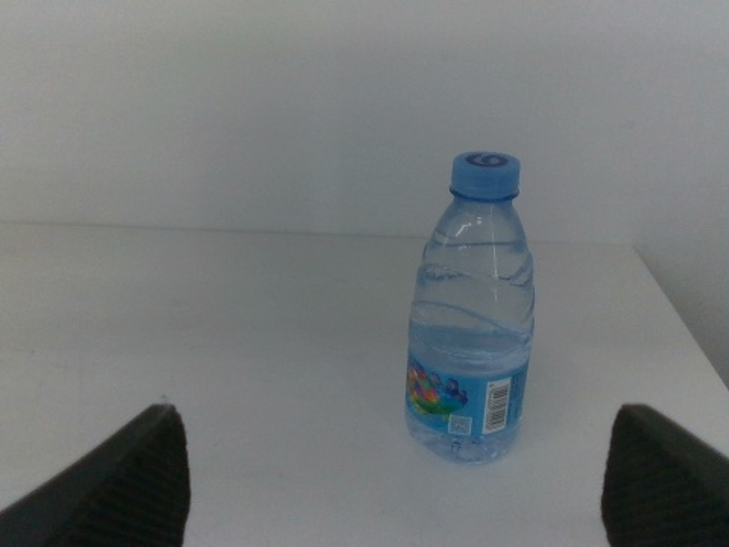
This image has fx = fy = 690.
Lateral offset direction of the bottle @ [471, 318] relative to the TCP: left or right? right
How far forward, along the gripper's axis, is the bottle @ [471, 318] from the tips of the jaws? 21.3cm
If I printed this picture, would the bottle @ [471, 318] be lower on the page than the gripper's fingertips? no
